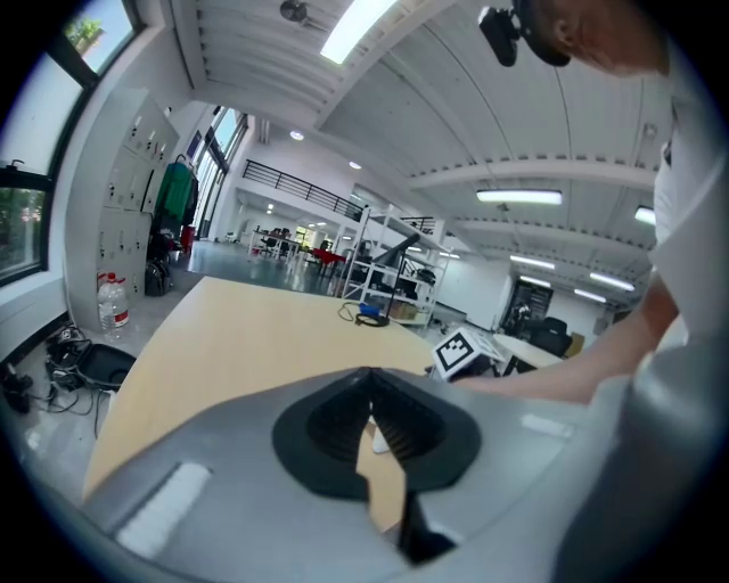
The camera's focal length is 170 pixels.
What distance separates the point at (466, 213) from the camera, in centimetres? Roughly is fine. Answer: 345
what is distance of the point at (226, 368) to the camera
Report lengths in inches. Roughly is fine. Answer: 11
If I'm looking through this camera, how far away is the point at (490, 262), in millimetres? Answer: 5167
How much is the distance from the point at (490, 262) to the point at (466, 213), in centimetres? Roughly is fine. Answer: 276
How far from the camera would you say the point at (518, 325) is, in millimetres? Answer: 4658
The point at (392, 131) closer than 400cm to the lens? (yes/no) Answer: Yes
